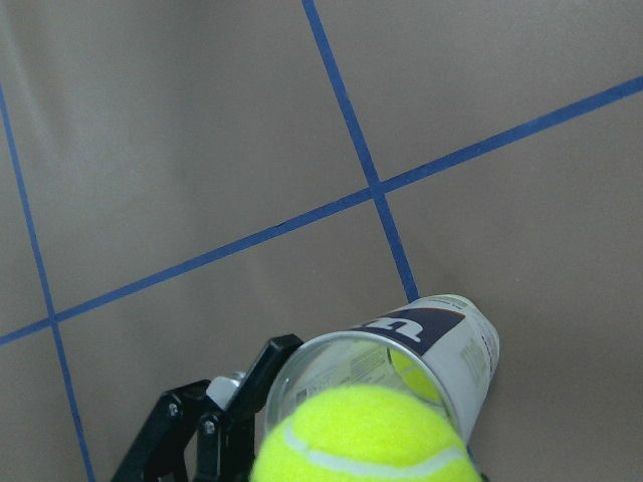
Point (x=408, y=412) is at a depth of 5 inches.
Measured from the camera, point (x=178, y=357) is 18 inches away.
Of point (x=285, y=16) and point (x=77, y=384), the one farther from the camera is point (x=77, y=384).
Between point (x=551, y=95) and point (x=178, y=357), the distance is 16 inches.
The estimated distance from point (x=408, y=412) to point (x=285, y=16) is 15 inches.
